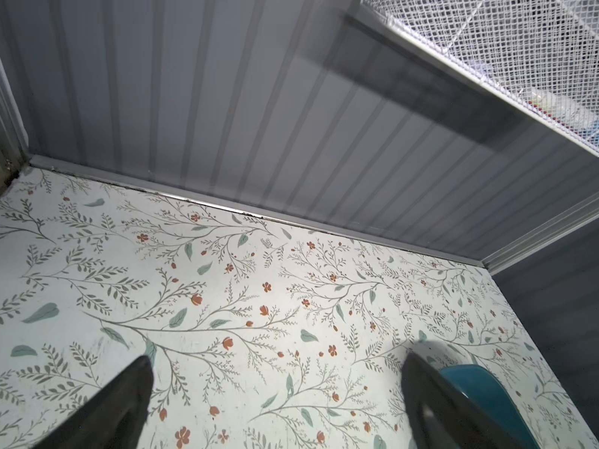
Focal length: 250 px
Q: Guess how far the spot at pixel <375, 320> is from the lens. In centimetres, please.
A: Looks like 49.6 cm.
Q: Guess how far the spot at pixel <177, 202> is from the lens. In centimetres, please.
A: Looks like 44.5 cm.
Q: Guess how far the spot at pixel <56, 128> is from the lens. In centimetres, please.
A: Looks like 37.4 cm.
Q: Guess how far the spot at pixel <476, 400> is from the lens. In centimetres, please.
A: Looks like 47.0 cm.
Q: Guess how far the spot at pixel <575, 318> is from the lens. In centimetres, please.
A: Looks like 68.9 cm.
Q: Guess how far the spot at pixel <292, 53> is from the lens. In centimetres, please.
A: Looks like 35.6 cm.
